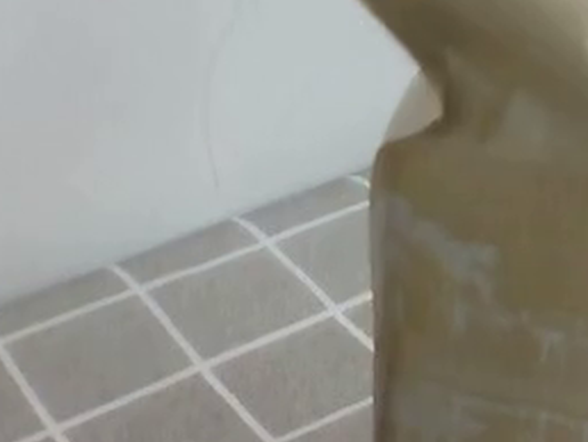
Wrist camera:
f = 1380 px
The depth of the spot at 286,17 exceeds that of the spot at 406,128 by 232 millimeters.
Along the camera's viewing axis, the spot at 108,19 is 406 millimeters out.
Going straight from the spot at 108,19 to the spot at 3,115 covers 42 millimeters.
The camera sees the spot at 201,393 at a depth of 395 millimeters.
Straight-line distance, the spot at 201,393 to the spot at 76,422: 37 millimeters.
